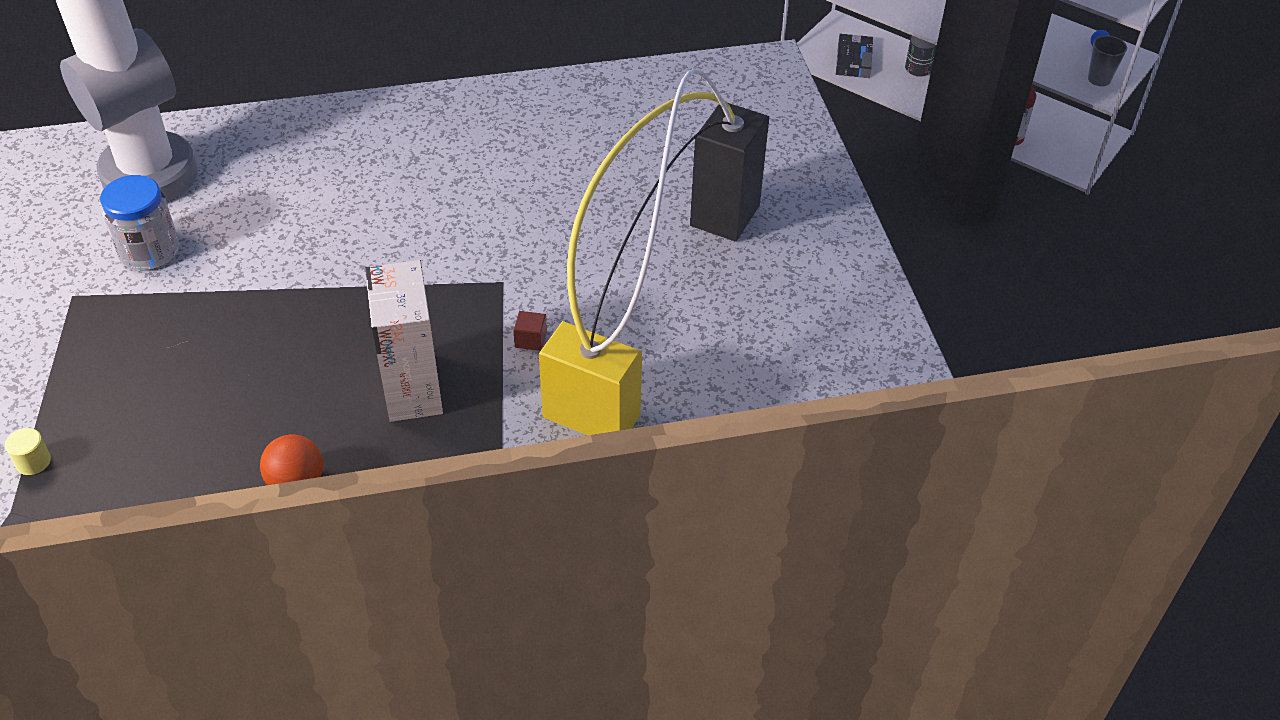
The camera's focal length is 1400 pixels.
So how far away from us is the ball @ (x=290, y=460) in this picture (metres)?

1.49 meters

Kindly provide the distance between the ball @ (x=290, y=460) and the cube @ (x=530, y=330). Report lengths in metres.

0.33 meters

The cube @ (x=530, y=330) closer than 4.1 meters to the lens? (yes/no)

yes

I need to know if the cylinder @ (x=28, y=451) is closer than 2 meters to the camera. (yes/no)

yes

Please tell me the depth of the jar @ (x=139, y=222) as seen from the camera. Report lengths in metres.

1.70 meters

Who's closer to the camera, pixel (x=603, y=401) or pixel (x=635, y=562)?

pixel (x=635, y=562)

